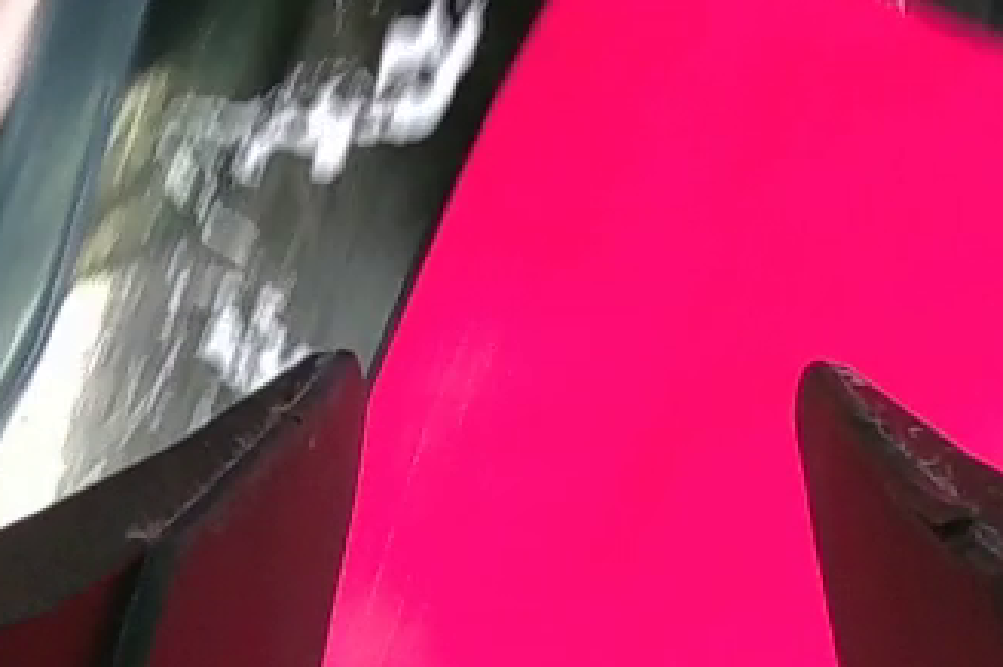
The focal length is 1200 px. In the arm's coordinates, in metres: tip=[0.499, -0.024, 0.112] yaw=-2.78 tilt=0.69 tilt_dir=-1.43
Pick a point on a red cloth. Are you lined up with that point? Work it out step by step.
Red cloth: pixel (744, 172)
Spot straight below the gripper: (503, 251)
Gap right in the picture ≈ 0.050 m
Gap up in the picture ≈ 0.015 m
Picture right, in the arm's axes = (cos(yaw), sin(yaw)) = (cos(-2.78), sin(-2.78)) = (-0.935, -0.354)
Picture up, in the arm's axes = (-sin(yaw), cos(yaw)) = (0.354, -0.935)
Move = gap right · picture right + gap up · picture up = 0.050 · (-0.935, -0.354) + 0.015 · (0.354, -0.935) = (-0.041, -0.032) m
Target = tip + move = (0.499, -0.024) + (-0.041, -0.032) = (0.458, -0.056) m
Distance to move = √((-0.041)² + (-0.032)²) = 0.052 m
Lined up (within 0.02 m)? 0.052 ≥ 0.02, so no
